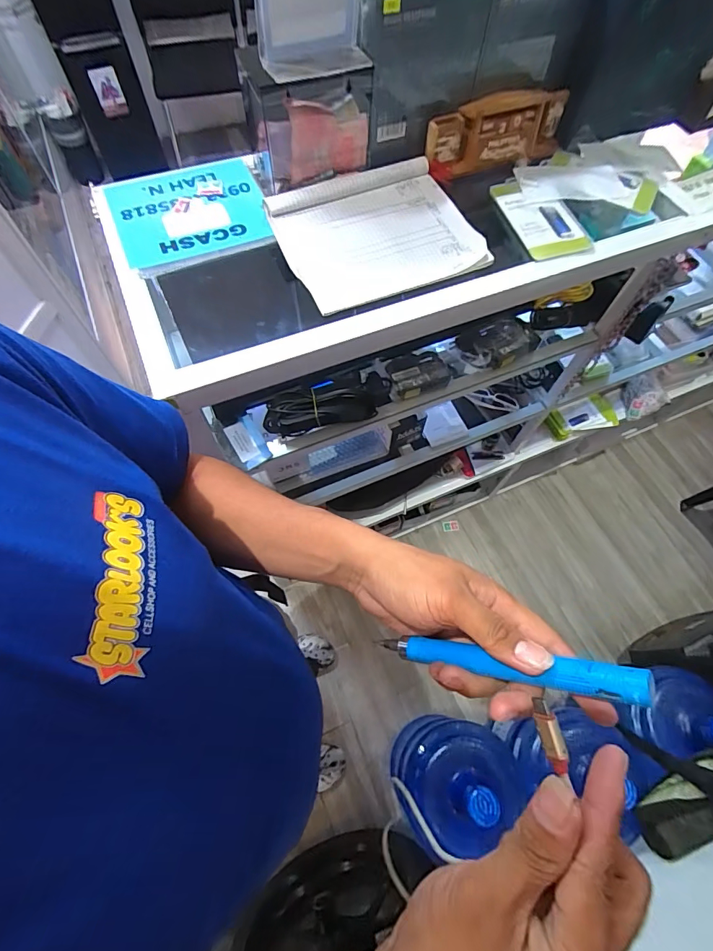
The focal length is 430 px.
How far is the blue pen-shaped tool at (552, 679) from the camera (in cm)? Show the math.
Edges: (379, 643), (654, 690)
Physical size across the line of sight: about 18.1 cm
Apparent size = sqrt((654 - 379)^2 + (690 - 643)^2) = 279 px
Depth = focal length * physical size / apparent size = 430 * 18.1 / 279 = 27.9 cm
